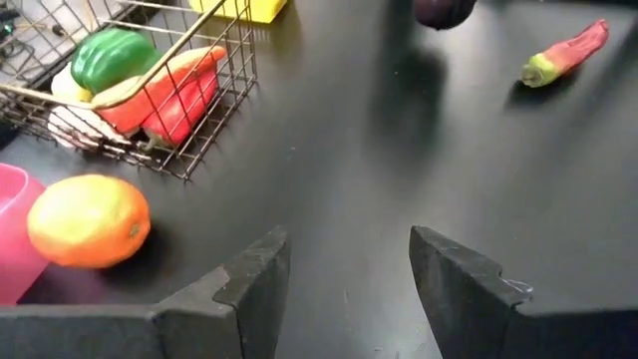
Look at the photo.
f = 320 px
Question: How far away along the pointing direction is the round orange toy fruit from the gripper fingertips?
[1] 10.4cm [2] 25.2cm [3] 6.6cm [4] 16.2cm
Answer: 1

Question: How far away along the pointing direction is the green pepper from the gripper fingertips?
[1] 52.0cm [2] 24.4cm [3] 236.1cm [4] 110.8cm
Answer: 2

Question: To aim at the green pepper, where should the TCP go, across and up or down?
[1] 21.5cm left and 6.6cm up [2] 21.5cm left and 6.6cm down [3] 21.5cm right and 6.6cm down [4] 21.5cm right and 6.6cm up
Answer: 1

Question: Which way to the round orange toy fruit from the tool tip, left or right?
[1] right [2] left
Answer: 2

